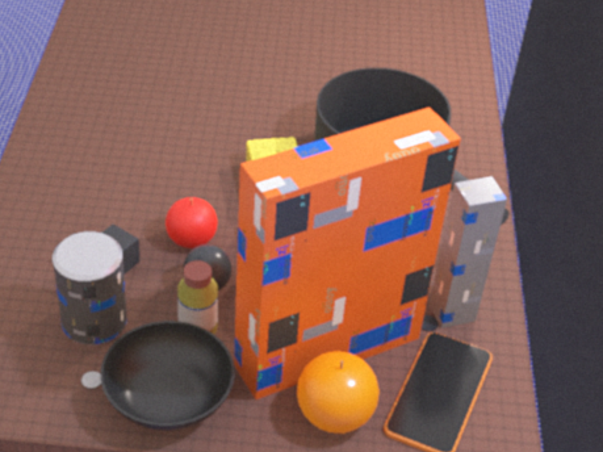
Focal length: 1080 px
Prompt: Give me the depth of the can @ (91, 287). Give it in centimeters.
Response: 111.9 cm

Prompt: Estimate the distance that separates the can @ (91, 287) and the box @ (339, 246). Give it in centimeters.
Response: 27.0 cm

Prompt: Would the spot at pixel (124, 233) be farther from the viewpoint than the box @ (339, 246)?
Response: Yes

Prompt: Am I right that the phone @ (438, 394) is closer to the camera than the spot at pixel (438, 65), or not?
Response: Yes

Prompt: The spot at pixel (411, 270) — depth, in centimeters?
Response: 113.1 cm

Prompt: How much extra depth does the spot at pixel (406, 5) have over the spot at pixel (163, 309), in centimeters?
Response: 50.8 cm

